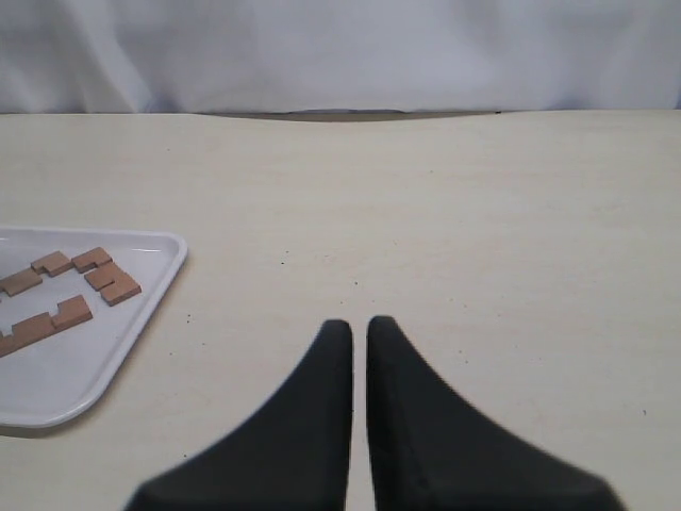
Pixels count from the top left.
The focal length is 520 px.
Q: Tell me how far into the scene the surface at (49, 365) sits, measured from the camera.
A: 345 mm
Q: is the surface at (158, 58) nearer to camera compared to the surface at (445, 365)
A: No
Q: I need to know: is the surface at (629, 72) nearer the camera than the surface at (642, 429) is?
A: No
